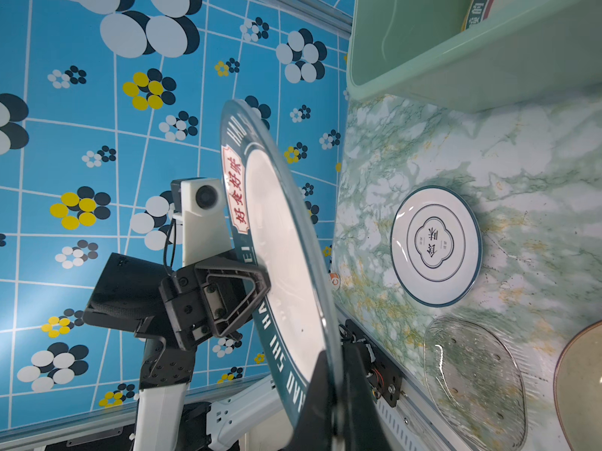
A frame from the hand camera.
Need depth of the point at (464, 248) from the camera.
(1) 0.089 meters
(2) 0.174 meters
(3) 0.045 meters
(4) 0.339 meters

4

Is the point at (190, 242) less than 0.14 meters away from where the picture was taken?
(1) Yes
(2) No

2

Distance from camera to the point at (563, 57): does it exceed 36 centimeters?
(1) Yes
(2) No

2

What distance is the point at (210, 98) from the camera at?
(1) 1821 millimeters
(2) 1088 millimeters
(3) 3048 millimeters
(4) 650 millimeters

4

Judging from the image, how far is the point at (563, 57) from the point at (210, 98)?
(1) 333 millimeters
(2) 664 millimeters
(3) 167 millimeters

2

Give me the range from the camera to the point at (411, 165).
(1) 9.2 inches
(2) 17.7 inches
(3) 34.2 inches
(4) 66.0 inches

2

